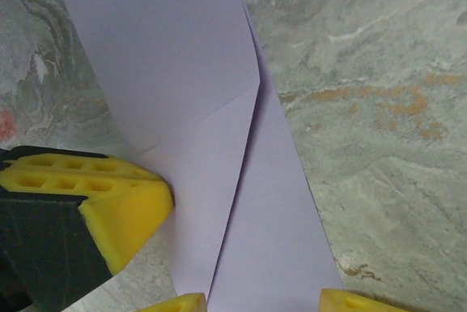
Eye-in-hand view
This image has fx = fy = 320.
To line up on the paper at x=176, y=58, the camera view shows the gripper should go up.
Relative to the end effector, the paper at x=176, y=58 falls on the left.
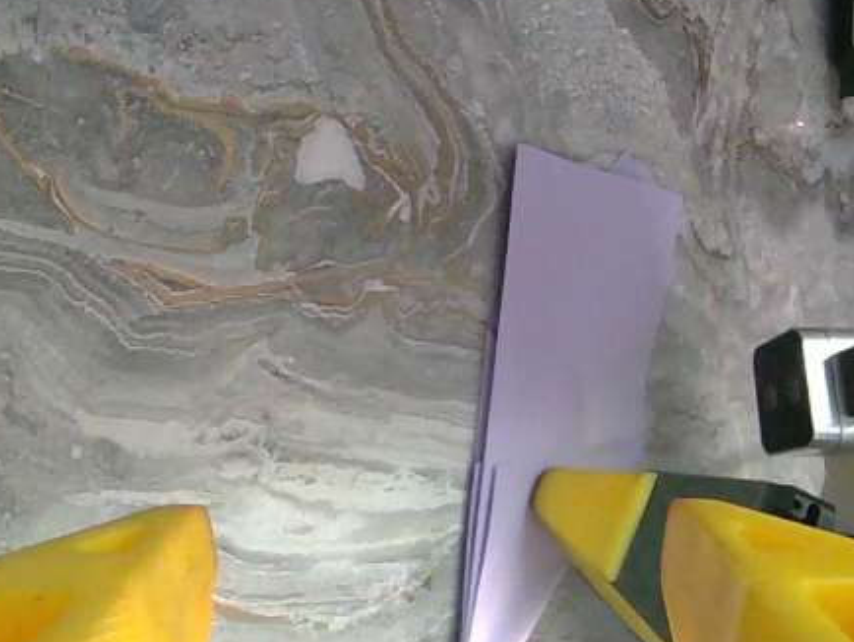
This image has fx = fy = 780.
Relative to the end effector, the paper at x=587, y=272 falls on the right.
